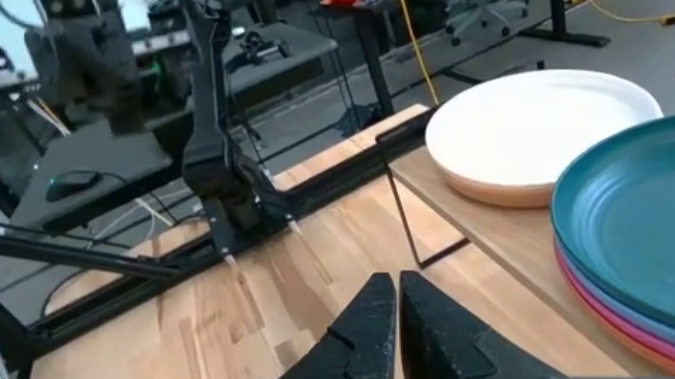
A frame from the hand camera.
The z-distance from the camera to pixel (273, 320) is 55.8 cm.
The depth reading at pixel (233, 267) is 67.9 cm.
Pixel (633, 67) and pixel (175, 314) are 274.6 cm apart.
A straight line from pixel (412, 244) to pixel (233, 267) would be 27.2 cm long.
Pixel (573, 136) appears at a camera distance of 40.3 cm.
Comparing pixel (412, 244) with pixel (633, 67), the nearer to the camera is pixel (412, 244).
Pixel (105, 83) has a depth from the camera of 39.3 cm.
